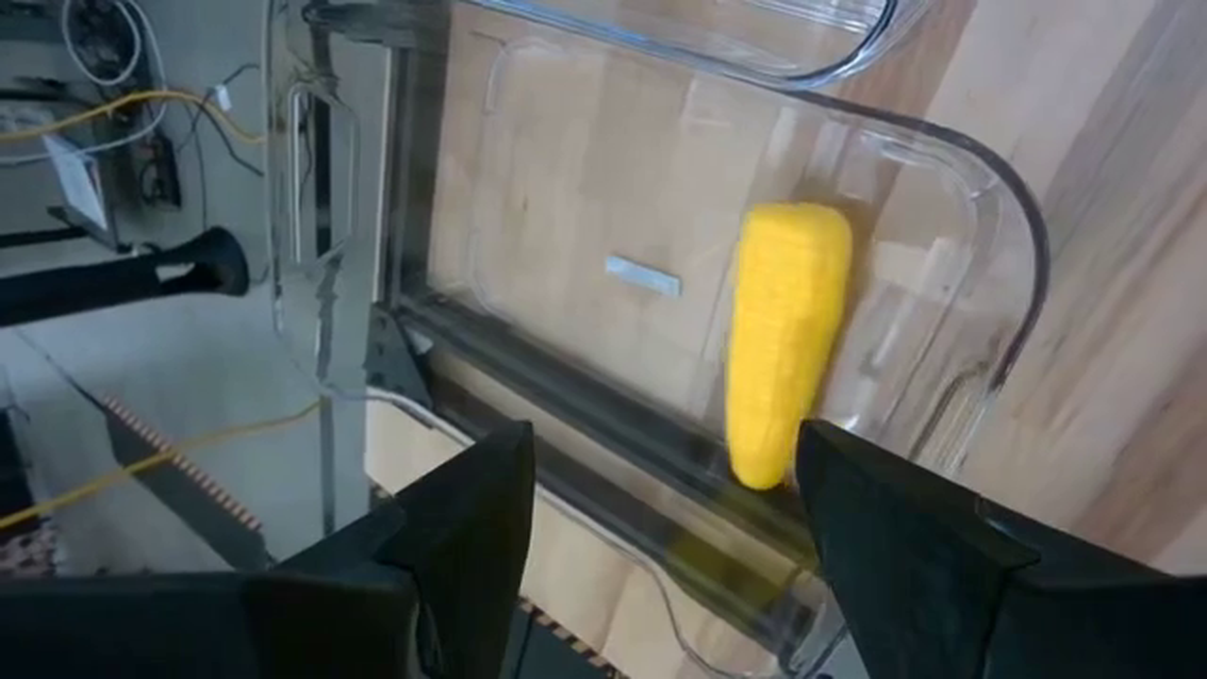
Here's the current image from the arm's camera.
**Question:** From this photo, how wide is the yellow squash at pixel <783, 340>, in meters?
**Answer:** That'd be about 0.040 meters.

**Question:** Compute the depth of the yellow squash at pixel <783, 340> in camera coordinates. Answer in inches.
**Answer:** Looks like 9.1 inches.

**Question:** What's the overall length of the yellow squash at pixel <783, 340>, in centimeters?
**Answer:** About 11.7 centimeters, I think.

